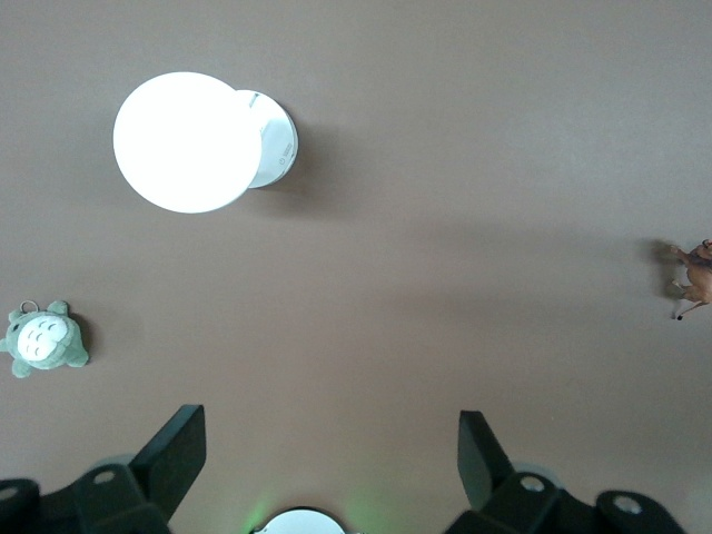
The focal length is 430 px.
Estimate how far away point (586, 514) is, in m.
0.10
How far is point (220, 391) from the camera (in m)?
0.65
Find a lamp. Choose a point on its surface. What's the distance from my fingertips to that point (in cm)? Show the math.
Where the fingertips would meet: at (332, 434), depth ≈ 16.4 cm
Lamp: at (198, 141), depth ≈ 35.2 cm
Forward = object depth - fingertip depth = 35.2 - 16.4 = 18.8 cm
Right of the fingertips ≈ -12.1 cm
Down from the fingertips ≈ -16.9 cm
Straight-line distance = √(forward² + right² + down²) = √(18.8² + (-12.1)² + (-16.9)²) = 28.0 cm
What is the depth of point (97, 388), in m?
0.65
